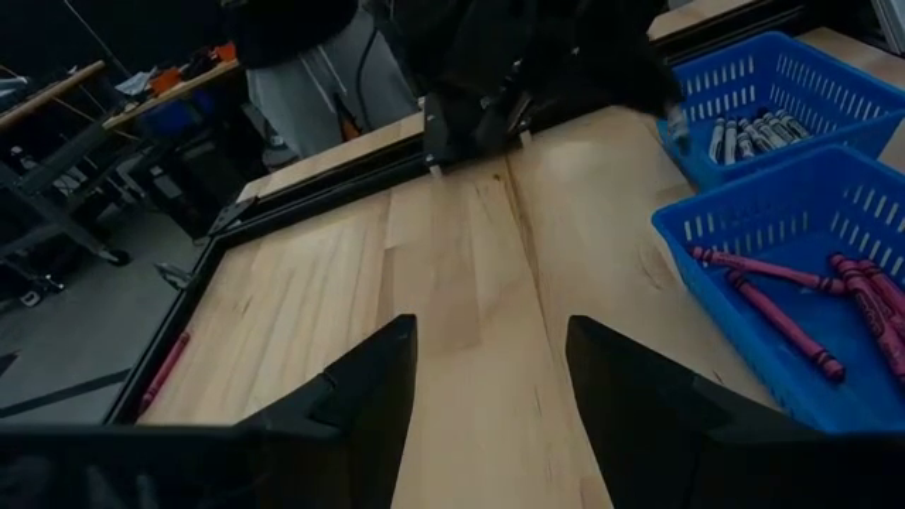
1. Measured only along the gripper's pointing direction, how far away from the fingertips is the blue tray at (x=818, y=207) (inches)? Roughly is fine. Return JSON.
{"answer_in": 7}
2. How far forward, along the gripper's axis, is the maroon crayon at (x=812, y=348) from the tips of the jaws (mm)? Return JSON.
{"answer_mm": 107}
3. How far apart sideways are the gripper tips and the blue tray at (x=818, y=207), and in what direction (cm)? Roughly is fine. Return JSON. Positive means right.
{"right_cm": 21}
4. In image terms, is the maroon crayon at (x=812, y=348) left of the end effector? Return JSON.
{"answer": false}
